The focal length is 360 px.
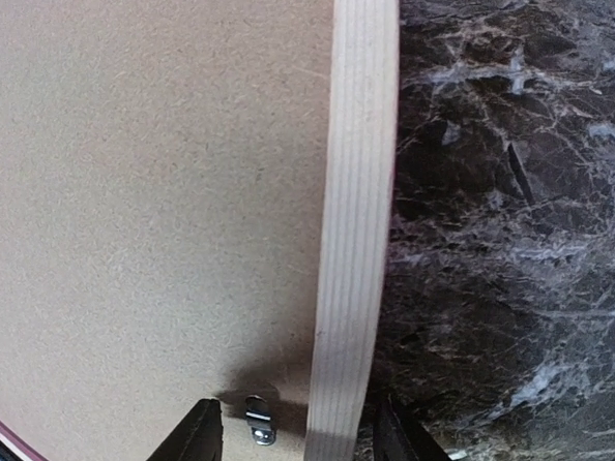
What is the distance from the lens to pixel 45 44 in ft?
0.326

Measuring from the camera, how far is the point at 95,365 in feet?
0.385

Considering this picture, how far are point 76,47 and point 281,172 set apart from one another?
0.301 feet

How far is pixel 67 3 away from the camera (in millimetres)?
94

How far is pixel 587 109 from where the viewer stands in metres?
0.071

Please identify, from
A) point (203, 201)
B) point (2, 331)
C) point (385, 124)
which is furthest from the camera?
point (2, 331)

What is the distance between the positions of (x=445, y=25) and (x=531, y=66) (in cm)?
2.5

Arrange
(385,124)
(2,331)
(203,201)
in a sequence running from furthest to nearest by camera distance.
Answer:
1. (2,331)
2. (203,201)
3. (385,124)

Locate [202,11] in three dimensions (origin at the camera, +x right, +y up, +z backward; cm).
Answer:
(-2.9, 6.3, -8.5)

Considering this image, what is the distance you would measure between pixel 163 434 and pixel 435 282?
0.378 ft

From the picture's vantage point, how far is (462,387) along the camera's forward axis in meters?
0.093

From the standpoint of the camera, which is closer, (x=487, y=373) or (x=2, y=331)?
(x=487, y=373)

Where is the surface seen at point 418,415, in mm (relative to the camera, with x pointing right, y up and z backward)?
(36, -58, -98)

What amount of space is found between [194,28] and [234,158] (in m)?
0.041

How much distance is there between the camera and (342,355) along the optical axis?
0.080 metres

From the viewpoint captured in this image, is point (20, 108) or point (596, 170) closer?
point (596, 170)

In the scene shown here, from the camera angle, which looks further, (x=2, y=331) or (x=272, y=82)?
(x=2, y=331)

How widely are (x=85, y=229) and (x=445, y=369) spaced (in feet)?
0.411

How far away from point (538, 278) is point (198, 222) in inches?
3.79

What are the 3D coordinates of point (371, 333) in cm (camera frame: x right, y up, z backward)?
(1.5, -2.4, -7.9)

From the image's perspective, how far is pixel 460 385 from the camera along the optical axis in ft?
0.306

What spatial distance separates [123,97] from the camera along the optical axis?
95mm

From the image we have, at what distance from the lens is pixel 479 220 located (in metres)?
0.085
